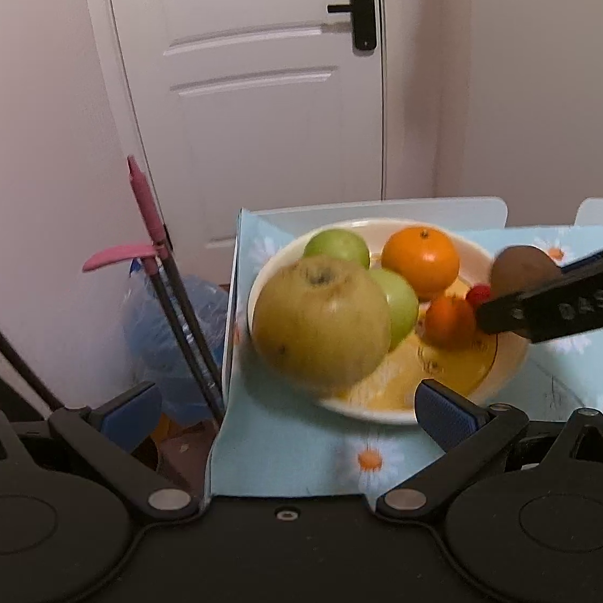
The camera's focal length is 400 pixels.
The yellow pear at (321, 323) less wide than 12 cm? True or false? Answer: True.
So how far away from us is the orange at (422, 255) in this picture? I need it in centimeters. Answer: 28.3 cm.
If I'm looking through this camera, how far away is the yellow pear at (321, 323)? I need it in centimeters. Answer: 18.1 cm.
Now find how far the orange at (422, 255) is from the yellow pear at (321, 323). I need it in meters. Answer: 0.138 m.
